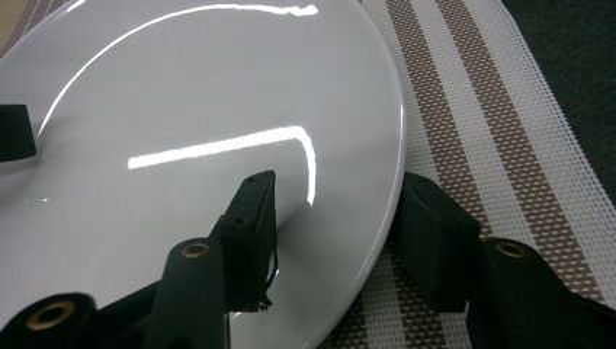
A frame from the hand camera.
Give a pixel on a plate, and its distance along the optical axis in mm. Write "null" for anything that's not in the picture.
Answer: x=180, y=146, 129 mm
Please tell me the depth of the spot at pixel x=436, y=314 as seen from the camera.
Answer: 97 mm
